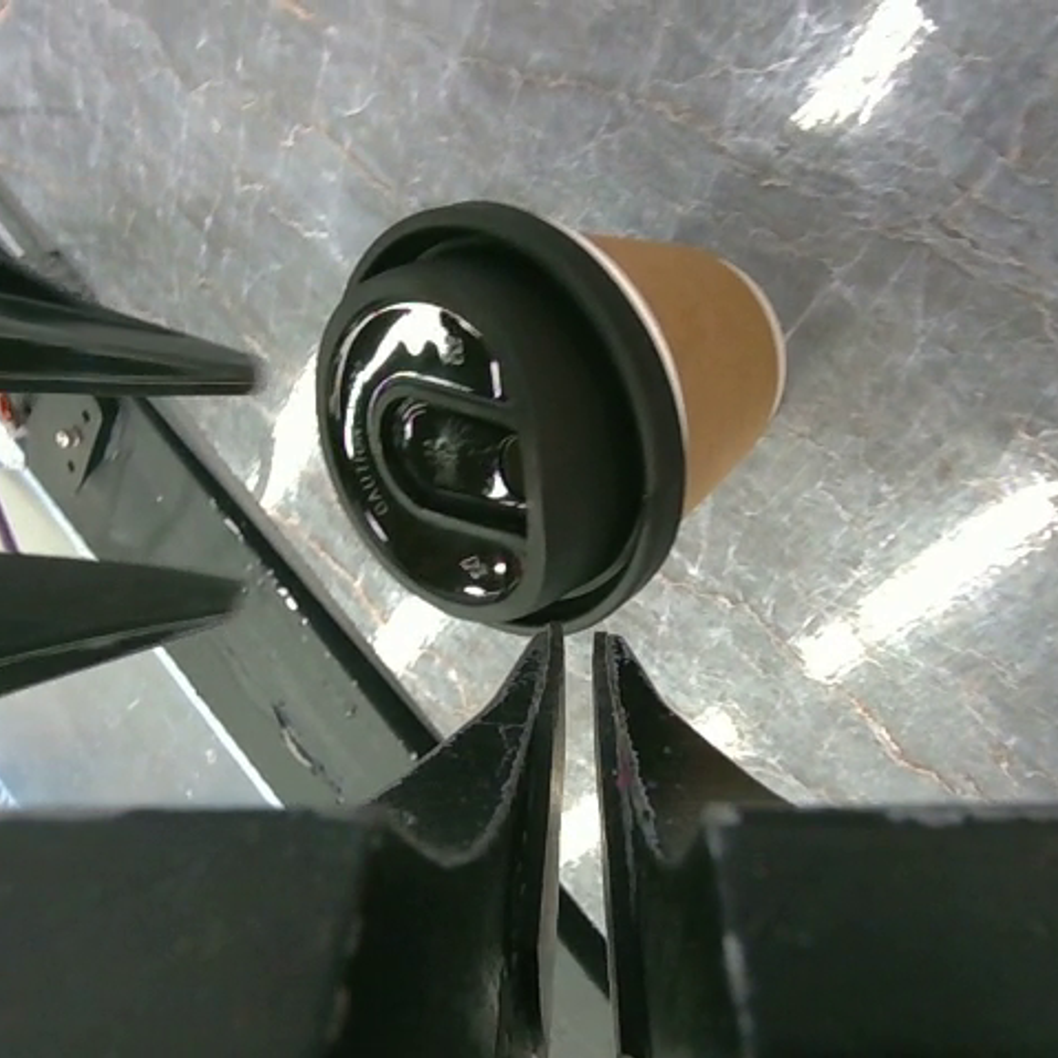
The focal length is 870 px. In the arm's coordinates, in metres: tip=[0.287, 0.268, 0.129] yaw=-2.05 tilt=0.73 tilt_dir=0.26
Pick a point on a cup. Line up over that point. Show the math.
Cup: at (542, 387)
Where the gripper would land: (641, 603)
Offset right in the image ≈ -0.011 m
Offset up in the image ≈ 0.044 m
Image right, in the arm's axes = (cos(yaw), sin(yaw)) = (cos(-2.05), sin(-2.05)) = (-0.461, -0.887)
Image up, in the arm's axes = (-sin(yaw), cos(yaw)) = (0.887, -0.461)
Move = offset right * image right + offset up * image up = -0.011 * (-0.461, -0.887) + 0.044 * (0.887, -0.461) = (0.044, -0.011) m
New position = tip + move = (0.287, 0.268) + (0.044, -0.011) = (0.331, 0.257) m
Length of the move = sqrt(0.044^2 + (-0.011)^2) = 0.045 m
Lined up already (within 0.02 m)? 0.045 >= 0.02, so no
